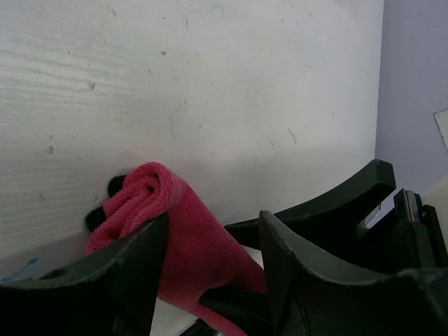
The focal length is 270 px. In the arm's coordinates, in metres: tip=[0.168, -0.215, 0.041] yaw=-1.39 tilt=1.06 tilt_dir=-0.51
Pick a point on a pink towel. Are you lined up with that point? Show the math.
Pink towel: pixel (204, 259)
Going straight down, the gripper lands at: (197, 211)
Gap right in the image ≈ 0.001 m
Gap up in the image ≈ -0.028 m
Image right, in the arm's axes = (cos(yaw), sin(yaw)) = (cos(-1.39), sin(-1.39)) = (0.180, -0.984)
Image up, in the arm's axes = (-sin(yaw), cos(yaw)) = (0.984, 0.180)
Move = gap right × image right + gap up × image up = 0.001 × (0.180, -0.984) + (-0.028) × (0.984, 0.180) = (-0.027, -0.006) m
Goal = tip + move = (0.168, -0.215) + (-0.027, -0.006) = (0.141, -0.221) m
Distance to move = √((-0.027)² + (-0.006)²) = 0.028 m
Lined up (within 0.02 m)? 0.028 ≥ 0.02, so no
